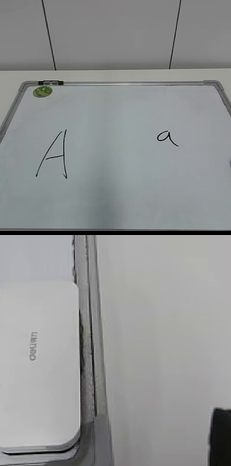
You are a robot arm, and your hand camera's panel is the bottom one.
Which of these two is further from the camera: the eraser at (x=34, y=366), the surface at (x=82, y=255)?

the surface at (x=82, y=255)

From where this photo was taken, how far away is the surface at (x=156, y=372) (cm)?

about 37.6 centimetres

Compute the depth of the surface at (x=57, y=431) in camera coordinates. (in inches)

about 12.4 inches

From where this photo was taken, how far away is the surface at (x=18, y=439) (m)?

about 0.309 metres

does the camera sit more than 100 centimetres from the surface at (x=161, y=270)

no

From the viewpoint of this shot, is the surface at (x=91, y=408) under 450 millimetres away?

yes

